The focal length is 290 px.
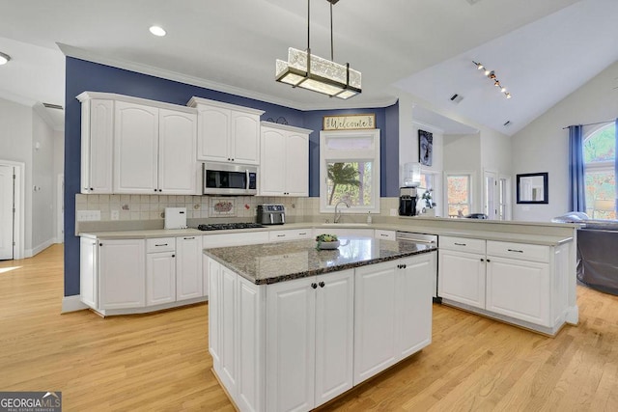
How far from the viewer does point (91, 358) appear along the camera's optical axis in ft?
7.49

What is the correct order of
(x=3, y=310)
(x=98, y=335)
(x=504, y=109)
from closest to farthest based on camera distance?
(x=98, y=335) < (x=3, y=310) < (x=504, y=109)

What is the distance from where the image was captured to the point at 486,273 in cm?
304

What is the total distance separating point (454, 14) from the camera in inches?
104

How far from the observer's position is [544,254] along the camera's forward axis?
2654mm

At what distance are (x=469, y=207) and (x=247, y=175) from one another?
18.1 ft

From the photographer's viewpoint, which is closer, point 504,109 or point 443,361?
point 443,361

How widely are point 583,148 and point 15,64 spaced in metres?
11.4

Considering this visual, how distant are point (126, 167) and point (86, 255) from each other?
3.44 ft

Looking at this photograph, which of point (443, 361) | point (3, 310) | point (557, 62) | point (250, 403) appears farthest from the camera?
point (557, 62)

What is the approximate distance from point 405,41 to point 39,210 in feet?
27.0

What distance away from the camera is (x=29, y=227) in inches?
236

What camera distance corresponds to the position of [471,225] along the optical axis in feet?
12.1

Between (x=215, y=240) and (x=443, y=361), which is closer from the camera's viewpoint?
(x=443, y=361)

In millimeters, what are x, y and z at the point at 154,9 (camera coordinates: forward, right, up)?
(2564, -1377, 1750)

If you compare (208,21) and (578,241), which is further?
(578,241)

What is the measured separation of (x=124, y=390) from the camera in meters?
1.90

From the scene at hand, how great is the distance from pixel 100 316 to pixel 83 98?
2.36 meters

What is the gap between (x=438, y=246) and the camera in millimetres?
3447

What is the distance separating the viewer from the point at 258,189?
13.9ft

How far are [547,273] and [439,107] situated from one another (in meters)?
3.81

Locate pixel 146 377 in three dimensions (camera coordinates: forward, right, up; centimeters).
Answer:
(204, -115, -122)

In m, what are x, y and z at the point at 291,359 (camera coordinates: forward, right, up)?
(1.50, -0.09, -0.80)
